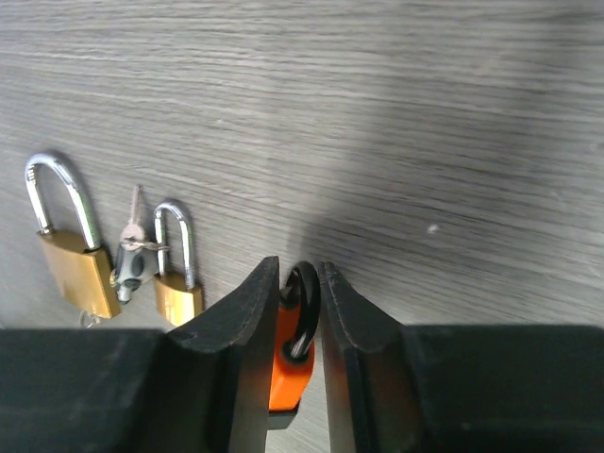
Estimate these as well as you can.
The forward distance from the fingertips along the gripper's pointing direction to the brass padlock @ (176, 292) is 1.7 cm.
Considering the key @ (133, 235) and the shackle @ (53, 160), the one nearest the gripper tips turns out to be the key.
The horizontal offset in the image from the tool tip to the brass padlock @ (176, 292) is 6.5 cm to the left.
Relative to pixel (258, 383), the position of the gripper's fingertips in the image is higher.
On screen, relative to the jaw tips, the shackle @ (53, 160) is higher.
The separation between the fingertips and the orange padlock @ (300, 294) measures 1.2 cm.
